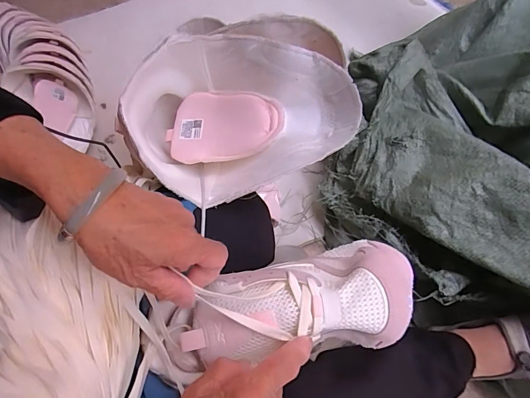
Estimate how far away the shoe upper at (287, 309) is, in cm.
31.3
